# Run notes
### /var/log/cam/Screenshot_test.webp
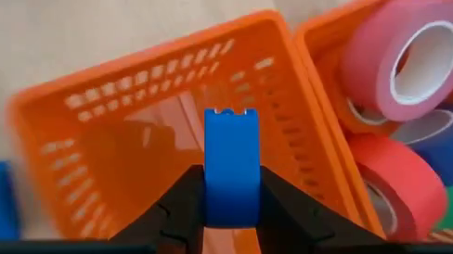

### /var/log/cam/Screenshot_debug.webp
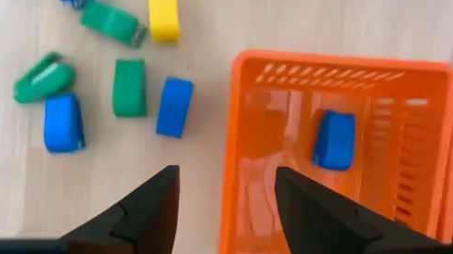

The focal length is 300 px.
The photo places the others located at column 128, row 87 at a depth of 18.3 cm.
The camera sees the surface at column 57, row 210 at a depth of 20.7 cm.
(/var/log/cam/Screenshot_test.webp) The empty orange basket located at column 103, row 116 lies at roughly 15.0 cm from the camera.
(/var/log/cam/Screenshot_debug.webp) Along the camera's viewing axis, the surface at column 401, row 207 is 19.3 cm out.
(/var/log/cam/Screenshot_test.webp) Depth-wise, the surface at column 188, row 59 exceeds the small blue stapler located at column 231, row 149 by 3.9 cm.
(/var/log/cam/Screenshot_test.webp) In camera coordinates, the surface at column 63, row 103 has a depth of 11.2 cm.
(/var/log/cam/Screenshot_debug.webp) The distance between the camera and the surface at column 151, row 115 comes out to 20.6 cm.
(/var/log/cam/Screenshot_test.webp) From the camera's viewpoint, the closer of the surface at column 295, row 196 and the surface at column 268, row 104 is the surface at column 295, row 196.
